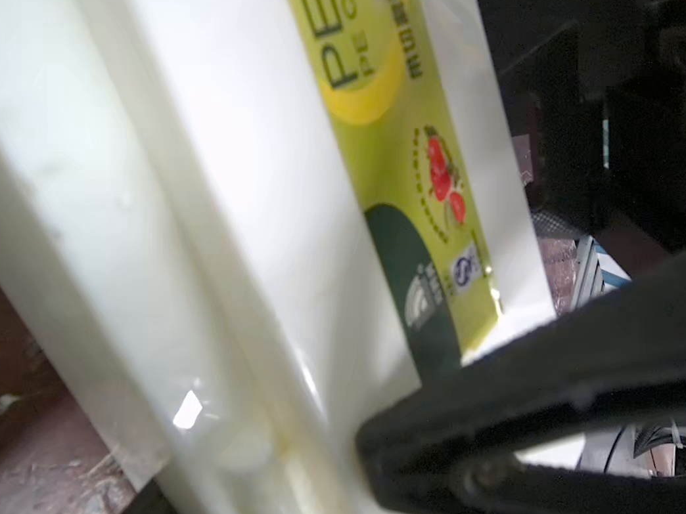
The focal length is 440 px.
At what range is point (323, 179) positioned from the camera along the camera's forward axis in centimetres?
6.7

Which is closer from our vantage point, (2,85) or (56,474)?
(2,85)

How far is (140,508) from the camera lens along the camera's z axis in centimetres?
8.0

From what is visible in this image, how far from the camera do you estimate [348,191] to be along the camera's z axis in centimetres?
7.2

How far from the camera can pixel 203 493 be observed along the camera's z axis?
0.08 meters

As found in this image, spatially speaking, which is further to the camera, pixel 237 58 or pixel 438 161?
pixel 438 161

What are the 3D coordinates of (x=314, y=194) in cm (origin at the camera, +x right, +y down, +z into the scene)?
(-0.4, -0.9, 6.7)

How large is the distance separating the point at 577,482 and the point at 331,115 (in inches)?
2.50

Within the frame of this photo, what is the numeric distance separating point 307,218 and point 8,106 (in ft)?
0.13

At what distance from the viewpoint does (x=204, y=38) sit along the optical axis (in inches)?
2.07

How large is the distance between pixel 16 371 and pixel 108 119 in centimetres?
8.3

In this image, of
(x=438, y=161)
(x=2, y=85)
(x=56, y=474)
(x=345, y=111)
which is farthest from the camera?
(x=56, y=474)

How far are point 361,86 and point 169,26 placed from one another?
3.1cm

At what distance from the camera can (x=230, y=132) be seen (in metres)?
0.06

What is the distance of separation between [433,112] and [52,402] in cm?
11.2

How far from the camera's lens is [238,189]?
5.8 cm

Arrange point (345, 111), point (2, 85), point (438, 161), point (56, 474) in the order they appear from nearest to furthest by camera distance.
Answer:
point (2, 85) < point (345, 111) < point (438, 161) < point (56, 474)

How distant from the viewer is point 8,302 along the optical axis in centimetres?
10.4

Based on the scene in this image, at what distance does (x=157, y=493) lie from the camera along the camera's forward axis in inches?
3.28

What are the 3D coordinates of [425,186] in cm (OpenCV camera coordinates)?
(1.6, -1.3, 8.7)

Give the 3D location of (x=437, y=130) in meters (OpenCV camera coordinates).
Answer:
(0.019, -0.024, 0.088)

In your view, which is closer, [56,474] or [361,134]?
[361,134]

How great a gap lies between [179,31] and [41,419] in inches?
3.99
